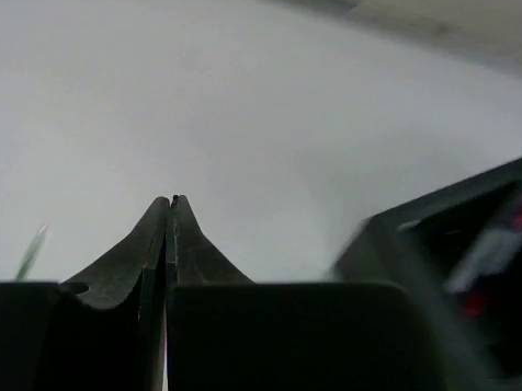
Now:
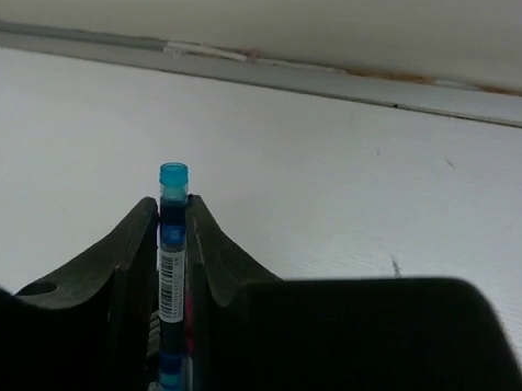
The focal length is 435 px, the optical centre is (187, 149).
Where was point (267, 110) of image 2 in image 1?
[466, 81]
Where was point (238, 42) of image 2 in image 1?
[439, 18]
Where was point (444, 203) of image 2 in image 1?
out of view
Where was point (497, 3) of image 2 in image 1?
out of view
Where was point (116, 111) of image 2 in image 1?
[317, 56]
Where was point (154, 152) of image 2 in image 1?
[357, 98]
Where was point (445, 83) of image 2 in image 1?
out of view
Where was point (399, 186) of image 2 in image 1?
out of view
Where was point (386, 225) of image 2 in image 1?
out of view
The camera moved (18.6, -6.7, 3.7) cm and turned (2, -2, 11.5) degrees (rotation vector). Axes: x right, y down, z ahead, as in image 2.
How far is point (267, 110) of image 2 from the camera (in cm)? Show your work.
Match in image 1: (466, 81)
Lens distortion: small
With the camera's turn undone = (466, 81) rotated by (-2, 2, -11.5) degrees = (468, 39)
Parallax in x = 468 - 267 = 201 px
Pixels from centre = 468 - 187 = 281 px
Depth = (focal length * move right - pixels from centre * move ahead) / parallax = (435 * 18.6 - 281 * 3.7) / 201 = (8091 - 1039.7) / 201 = 7051.3 / 201 = 35.1 cm
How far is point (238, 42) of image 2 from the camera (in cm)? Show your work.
Match in image 1: (439, 18)
Lens distortion: small
With the camera's turn undone = (439, 18) rotated by (-2, 2, -11.5) degrees = (426, -17)
Parallax in x = 426 - 238 = 188 px
Pixels from centre = 426 - 187 = 239 px
Depth = (focal length * move right - pixels from centre * move ahead) / parallax = (435 * 18.6 - 239 * 3.7) / 188 = (8091 - 884.3) / 188 = 7206.7 / 188 = 38.3 cm
